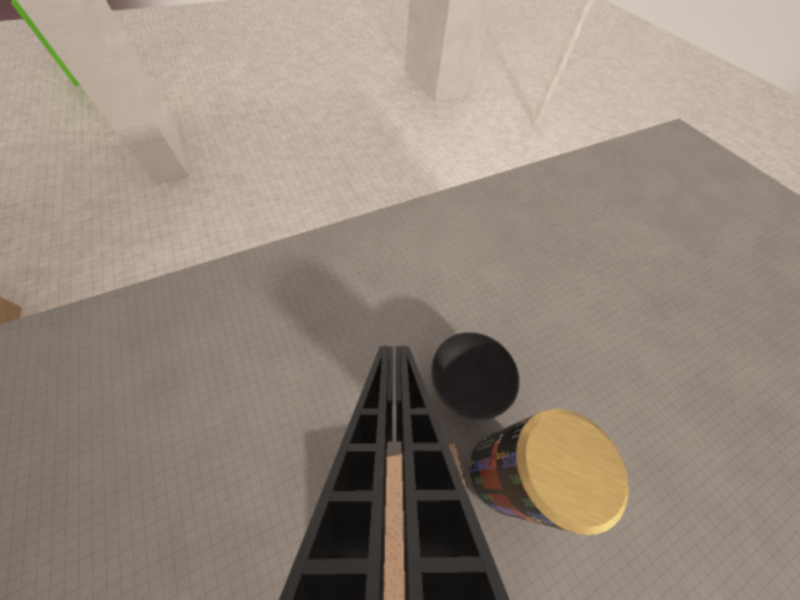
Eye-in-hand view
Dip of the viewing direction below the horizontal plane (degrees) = 59
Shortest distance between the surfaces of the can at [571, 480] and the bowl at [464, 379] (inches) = 0.4
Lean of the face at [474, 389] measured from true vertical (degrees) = 90
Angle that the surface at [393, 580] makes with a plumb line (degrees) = 90
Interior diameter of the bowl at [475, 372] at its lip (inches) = 3.2
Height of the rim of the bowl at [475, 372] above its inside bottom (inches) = 1.3
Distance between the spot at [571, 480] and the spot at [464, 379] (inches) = 5.9
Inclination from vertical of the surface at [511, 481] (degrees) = 0
